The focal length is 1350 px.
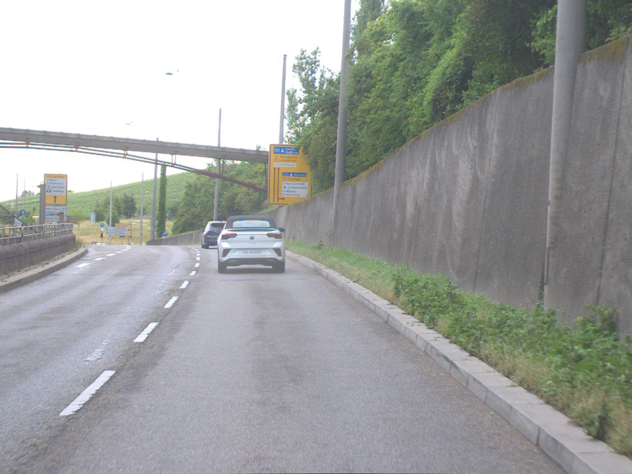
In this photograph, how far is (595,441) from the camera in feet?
27.5

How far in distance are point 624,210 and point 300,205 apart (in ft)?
207

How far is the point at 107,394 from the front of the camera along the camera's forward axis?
11.9 m

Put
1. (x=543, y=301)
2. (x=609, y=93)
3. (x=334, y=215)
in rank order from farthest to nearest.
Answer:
(x=334, y=215)
(x=543, y=301)
(x=609, y=93)

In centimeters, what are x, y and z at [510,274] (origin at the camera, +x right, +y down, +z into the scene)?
(273, 52, 1898)

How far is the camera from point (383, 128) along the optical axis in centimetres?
4467

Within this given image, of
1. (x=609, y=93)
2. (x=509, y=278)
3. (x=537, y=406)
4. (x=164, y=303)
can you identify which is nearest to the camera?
(x=537, y=406)

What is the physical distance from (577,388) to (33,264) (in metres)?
24.7

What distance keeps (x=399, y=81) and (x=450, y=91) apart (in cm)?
1028

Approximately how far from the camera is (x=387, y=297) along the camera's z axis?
23.3 metres

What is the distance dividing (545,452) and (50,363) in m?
6.83

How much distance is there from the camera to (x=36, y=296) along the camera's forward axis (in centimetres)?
2534

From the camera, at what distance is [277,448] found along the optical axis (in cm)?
909

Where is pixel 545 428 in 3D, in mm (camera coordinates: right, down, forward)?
(1554, 1287, 9146)

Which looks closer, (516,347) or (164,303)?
(516,347)

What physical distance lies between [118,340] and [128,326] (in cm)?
202

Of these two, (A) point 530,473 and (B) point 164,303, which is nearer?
(A) point 530,473

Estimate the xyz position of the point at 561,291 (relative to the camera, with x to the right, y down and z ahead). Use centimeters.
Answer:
(286, 63, 1573)

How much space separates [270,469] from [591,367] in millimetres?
3817

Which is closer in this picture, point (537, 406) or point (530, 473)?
point (530, 473)

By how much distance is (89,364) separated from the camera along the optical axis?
14008 millimetres

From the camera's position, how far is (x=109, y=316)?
808 inches

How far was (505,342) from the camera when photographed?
520 inches
